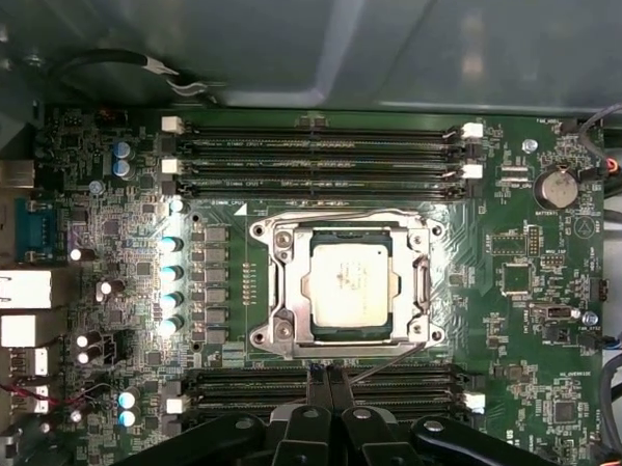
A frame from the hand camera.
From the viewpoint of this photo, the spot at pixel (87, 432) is 20.7 centimeters away.
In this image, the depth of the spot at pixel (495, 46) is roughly 15.4 centimeters.
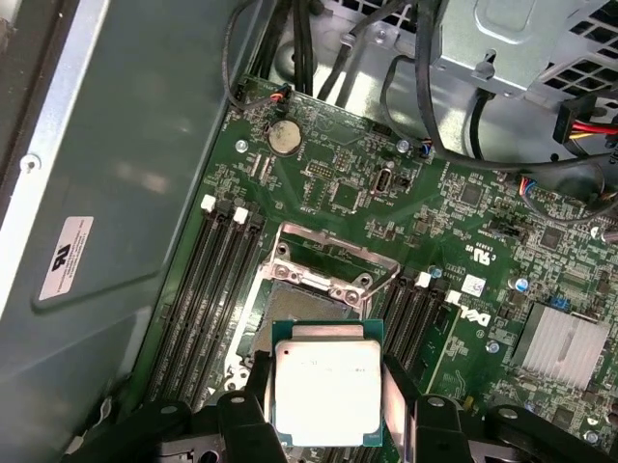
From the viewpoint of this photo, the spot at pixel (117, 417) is 24.3 centimeters away.
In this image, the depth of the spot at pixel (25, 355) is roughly 13.0 centimeters.
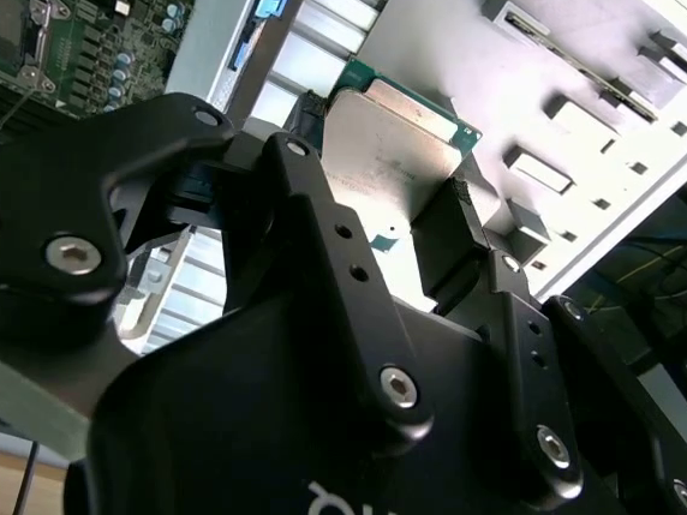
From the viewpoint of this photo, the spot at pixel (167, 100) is 10.4 centimeters away.
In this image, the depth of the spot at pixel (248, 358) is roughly 7.0 centimeters.
